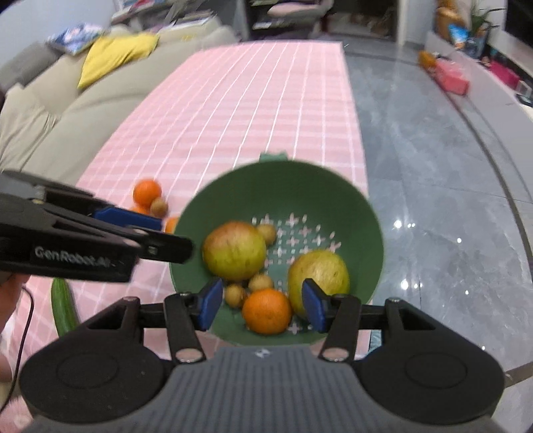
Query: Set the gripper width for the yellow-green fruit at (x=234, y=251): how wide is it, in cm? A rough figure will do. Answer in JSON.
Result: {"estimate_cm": 6}
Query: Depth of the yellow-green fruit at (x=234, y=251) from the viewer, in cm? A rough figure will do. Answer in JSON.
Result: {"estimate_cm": 24}
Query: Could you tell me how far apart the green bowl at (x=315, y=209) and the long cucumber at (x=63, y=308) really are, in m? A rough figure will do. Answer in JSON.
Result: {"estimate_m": 0.37}
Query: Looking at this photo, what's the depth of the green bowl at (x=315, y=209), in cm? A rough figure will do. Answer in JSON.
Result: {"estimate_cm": 30}
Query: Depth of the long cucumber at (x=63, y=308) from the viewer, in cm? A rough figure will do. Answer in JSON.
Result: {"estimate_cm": 25}
